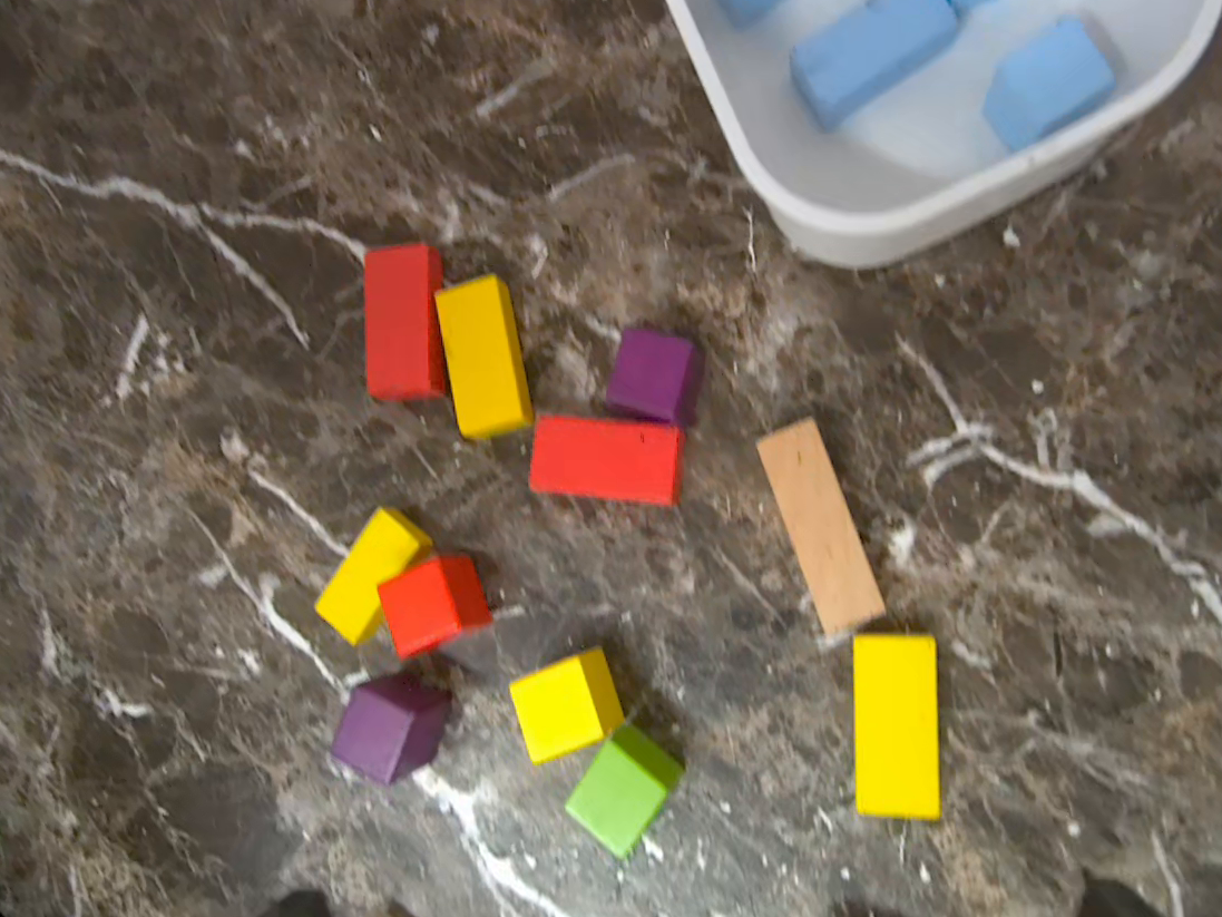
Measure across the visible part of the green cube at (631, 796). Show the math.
Physical span ≈ 2.9 cm
Opposite edges: (590, 767), (656, 814)
Apparent span = sqrt((656 - 590)^2 + (814 - 767)^2) = 81 px
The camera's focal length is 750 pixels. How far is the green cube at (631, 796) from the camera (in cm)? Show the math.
Distance from the camera = focal length * physical span / apparent span = 750 * 2.9 / 81 = 26.9 cm
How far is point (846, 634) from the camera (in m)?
0.296
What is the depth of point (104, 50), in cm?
37.9
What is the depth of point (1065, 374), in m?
0.291
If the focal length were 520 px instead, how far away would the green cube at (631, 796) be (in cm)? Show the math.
Distance from the camera = focal length * physical span / apparent span = 520 * 2.9 / 81 = 18.6 cm
